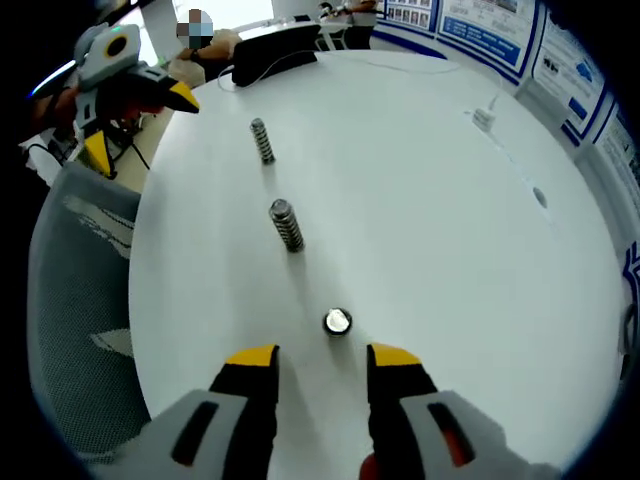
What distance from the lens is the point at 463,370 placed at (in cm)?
12.5

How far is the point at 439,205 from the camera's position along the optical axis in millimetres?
191

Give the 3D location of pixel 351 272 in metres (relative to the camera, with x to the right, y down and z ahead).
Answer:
(0.022, 0.020, 0.167)

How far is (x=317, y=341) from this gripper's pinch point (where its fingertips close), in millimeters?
24

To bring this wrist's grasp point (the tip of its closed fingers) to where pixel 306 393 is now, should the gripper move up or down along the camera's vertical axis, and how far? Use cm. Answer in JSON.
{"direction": "down", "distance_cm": 4.6}

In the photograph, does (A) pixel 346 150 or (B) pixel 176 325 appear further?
(A) pixel 346 150

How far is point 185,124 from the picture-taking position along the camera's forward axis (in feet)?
1.003

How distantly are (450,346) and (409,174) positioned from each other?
177mm

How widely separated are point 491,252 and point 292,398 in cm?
22.7

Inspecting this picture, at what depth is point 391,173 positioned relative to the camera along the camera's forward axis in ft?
0.686

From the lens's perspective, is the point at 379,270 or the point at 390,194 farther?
the point at 390,194

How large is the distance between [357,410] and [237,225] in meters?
0.193

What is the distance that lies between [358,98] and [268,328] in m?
0.356

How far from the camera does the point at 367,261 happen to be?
0.170m

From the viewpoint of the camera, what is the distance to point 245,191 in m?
0.209

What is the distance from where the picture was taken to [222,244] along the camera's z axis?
0.602 feet

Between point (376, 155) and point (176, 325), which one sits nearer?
point (176, 325)

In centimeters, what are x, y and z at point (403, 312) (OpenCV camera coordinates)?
(6.2, 5.1, 15.1)

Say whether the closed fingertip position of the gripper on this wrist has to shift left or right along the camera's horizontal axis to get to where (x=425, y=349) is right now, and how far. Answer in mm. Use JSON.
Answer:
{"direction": "right", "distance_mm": 75}

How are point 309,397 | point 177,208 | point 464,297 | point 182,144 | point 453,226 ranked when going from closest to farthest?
point 309,397 → point 464,297 → point 453,226 → point 177,208 → point 182,144

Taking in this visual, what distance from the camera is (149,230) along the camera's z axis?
0.198 m

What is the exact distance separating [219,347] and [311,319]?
8.2 cm

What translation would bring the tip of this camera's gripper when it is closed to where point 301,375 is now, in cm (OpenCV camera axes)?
(-2.1, 3.3, 1.0)

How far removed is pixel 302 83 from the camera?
328 millimetres

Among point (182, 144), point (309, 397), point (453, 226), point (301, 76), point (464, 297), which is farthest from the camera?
point (301, 76)

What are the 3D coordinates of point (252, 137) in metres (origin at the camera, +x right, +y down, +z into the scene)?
(-0.099, -0.152, 0.251)

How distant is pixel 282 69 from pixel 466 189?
19.35 inches
